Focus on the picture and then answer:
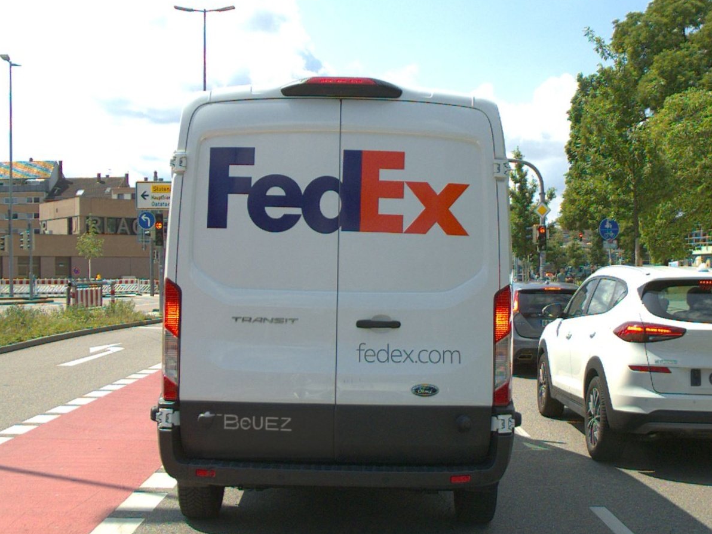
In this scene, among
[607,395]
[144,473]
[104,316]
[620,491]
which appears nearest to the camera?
[620,491]

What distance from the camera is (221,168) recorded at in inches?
208

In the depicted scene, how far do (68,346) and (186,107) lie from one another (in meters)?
15.4

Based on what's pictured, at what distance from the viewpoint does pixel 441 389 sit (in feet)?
16.7

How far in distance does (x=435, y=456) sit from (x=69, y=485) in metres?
3.29

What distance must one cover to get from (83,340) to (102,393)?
9390 mm

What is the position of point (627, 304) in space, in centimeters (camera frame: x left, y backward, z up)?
(-233, -826, -31)

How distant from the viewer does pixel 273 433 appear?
5.13m

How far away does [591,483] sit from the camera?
7.40 metres

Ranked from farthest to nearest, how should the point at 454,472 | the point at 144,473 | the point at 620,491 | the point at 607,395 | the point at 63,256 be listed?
the point at 63,256, the point at 607,395, the point at 144,473, the point at 620,491, the point at 454,472

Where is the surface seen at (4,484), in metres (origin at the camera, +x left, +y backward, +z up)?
(2.57, -7.06, -1.51)

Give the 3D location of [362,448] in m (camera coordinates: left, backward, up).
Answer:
(-0.04, -5.05, -0.91)

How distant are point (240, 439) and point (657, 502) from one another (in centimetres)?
357

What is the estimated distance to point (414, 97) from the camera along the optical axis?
5.27 meters

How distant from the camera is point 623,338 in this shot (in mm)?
7909

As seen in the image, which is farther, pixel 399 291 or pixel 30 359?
pixel 30 359

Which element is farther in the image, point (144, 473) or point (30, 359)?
point (30, 359)

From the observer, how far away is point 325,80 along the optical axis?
5149 millimetres

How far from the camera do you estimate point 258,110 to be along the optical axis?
5.30 m

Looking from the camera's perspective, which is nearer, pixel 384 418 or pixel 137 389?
pixel 384 418

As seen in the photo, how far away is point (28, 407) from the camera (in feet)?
36.3

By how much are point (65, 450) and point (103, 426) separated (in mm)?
1412

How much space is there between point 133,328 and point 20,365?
33.9ft
